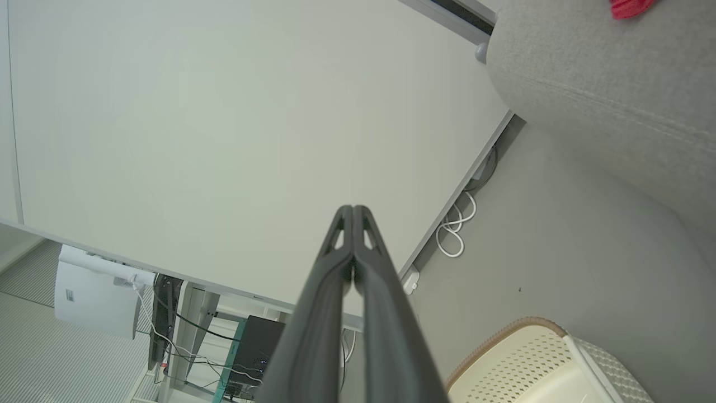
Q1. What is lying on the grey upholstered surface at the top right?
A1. A red fabric-like item

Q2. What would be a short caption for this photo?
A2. Gripper above a room's floor

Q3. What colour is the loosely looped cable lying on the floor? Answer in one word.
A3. White

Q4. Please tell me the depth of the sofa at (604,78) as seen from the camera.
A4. 19.7 cm

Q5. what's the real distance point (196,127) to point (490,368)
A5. 80.5 cm

